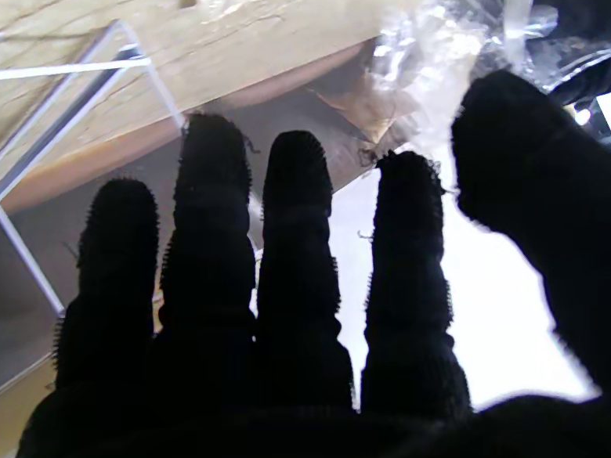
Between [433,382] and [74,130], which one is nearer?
[433,382]

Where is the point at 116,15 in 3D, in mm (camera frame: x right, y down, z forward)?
(-114, -129, 242)

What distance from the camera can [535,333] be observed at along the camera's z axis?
826mm

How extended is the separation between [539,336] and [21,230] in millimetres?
849

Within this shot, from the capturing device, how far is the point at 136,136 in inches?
19.79

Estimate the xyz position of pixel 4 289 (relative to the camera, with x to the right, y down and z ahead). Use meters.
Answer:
(-0.307, 0.062, 0.413)

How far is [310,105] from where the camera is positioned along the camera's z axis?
0.75 meters

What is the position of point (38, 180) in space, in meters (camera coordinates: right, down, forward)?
(-0.279, -0.051, 0.422)

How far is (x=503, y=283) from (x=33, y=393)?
769 millimetres

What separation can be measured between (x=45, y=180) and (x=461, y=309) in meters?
0.67

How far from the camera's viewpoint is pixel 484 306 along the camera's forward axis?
2.615ft

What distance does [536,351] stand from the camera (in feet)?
2.67

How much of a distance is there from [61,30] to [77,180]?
0.27 m

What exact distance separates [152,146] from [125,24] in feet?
0.98

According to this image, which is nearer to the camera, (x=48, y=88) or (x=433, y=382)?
(x=433, y=382)

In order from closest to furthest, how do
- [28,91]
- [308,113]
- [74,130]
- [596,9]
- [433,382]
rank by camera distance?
[433,382]
[596,9]
[28,91]
[74,130]
[308,113]

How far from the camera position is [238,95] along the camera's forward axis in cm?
61.3

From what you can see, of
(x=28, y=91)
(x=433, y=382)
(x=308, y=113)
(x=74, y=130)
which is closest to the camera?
(x=433, y=382)

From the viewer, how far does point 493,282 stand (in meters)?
0.83

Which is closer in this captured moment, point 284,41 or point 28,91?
point 28,91

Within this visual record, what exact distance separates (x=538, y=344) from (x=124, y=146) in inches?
30.72

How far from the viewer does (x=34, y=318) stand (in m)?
0.42

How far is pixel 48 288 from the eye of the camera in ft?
1.40
